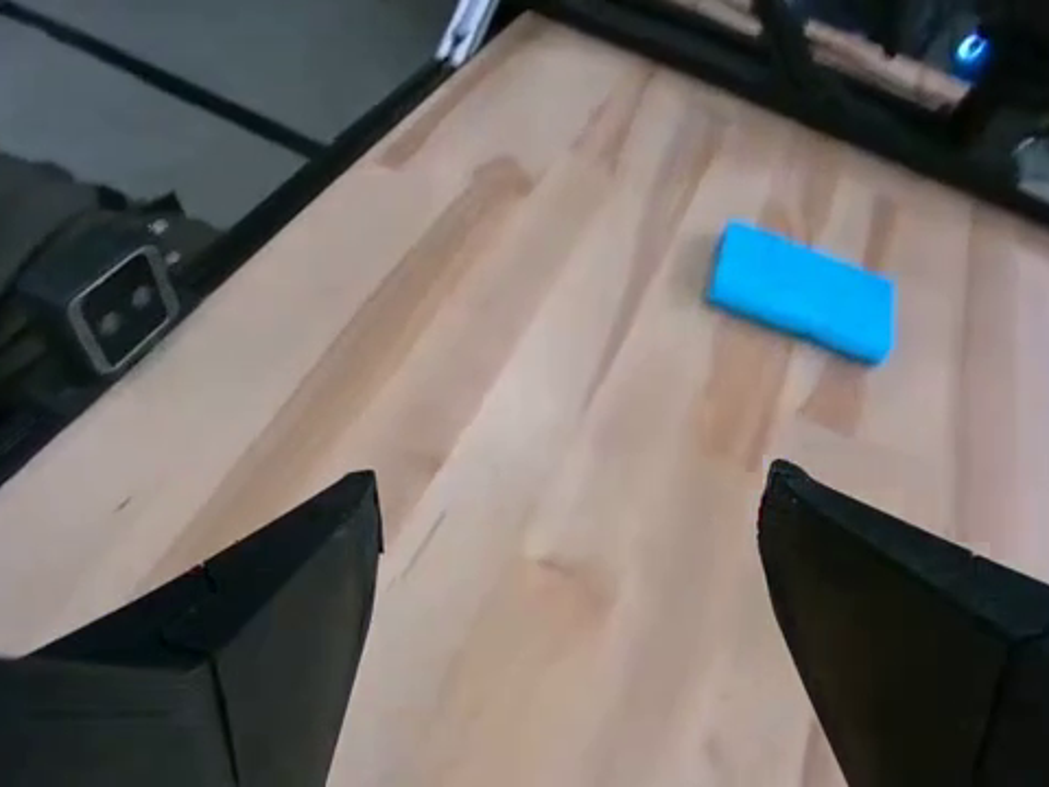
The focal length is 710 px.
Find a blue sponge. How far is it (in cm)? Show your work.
Pixel: (783, 285)
Edges: (718, 260), (892, 325)
Size in the image = sqrt((892 - 718)**2 + (325 - 260)**2) = 186 px
True size ~ 10.3 cm
Depth = focal length * true size / size in the image = 710 * 10.3 / 186 = 39.3 cm
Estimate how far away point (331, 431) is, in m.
0.310
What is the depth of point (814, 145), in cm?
53.0
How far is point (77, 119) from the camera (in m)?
1.667
